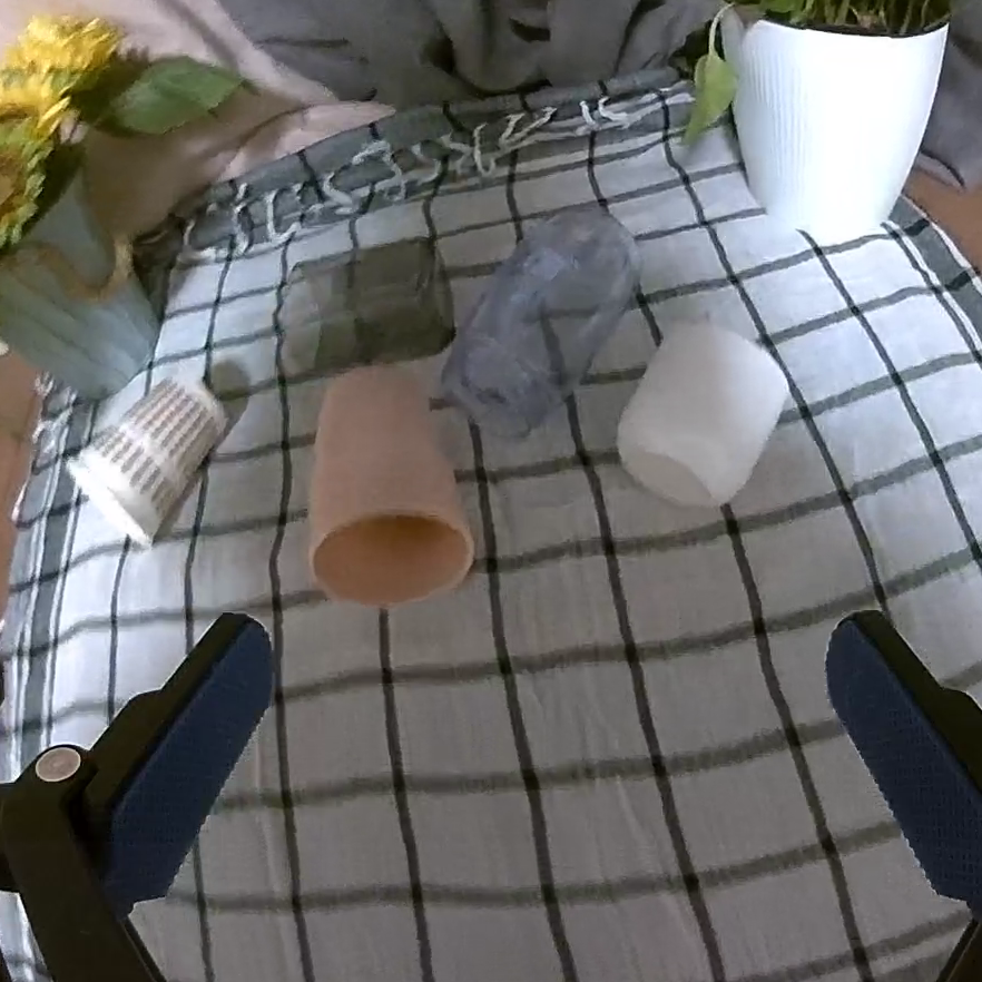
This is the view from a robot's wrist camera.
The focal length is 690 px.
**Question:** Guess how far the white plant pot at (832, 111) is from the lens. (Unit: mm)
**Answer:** 332

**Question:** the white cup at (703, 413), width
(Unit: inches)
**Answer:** 2.5

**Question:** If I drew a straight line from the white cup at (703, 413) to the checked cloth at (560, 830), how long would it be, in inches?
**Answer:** 7.5

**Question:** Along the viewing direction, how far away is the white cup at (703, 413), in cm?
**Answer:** 29.2

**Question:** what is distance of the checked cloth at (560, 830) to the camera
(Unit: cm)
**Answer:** 25.4

